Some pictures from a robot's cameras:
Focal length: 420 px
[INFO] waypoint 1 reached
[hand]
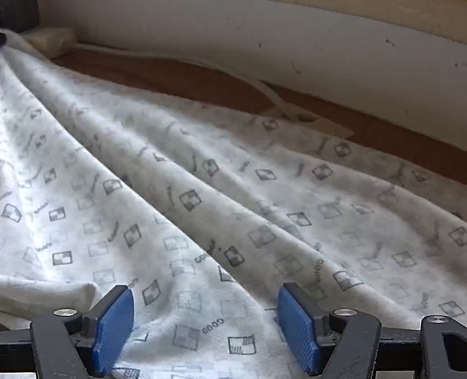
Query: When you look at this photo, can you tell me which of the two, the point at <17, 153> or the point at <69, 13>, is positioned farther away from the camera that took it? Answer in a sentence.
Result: That's the point at <69, 13>.
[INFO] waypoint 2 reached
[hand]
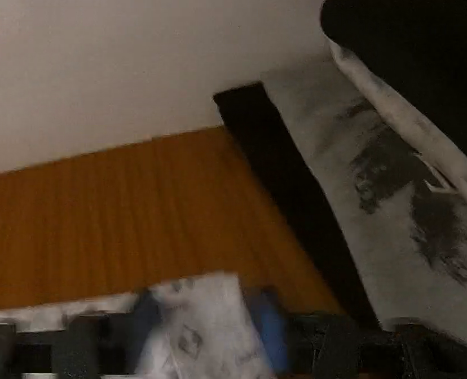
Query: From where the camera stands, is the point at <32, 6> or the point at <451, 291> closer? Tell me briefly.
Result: the point at <451, 291>
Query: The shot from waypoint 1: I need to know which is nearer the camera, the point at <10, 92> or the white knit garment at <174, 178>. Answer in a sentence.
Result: The white knit garment at <174, 178> is nearer the lens.
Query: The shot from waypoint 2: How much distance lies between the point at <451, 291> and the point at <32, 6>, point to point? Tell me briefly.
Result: Roughly 25.6 centimetres in a straight line.
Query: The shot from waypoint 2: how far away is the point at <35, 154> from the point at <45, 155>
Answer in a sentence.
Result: I'd say 0.7 centimetres.
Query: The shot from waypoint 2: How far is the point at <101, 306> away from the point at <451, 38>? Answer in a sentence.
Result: It's about 19.7 centimetres.
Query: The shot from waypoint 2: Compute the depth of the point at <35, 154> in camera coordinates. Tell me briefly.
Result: Depth: 26.6 centimetres.
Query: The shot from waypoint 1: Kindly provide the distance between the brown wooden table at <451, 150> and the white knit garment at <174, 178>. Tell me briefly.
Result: Close to 20.0 centimetres.
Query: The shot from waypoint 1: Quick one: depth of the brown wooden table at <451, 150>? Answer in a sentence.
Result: That's 27.9 centimetres.
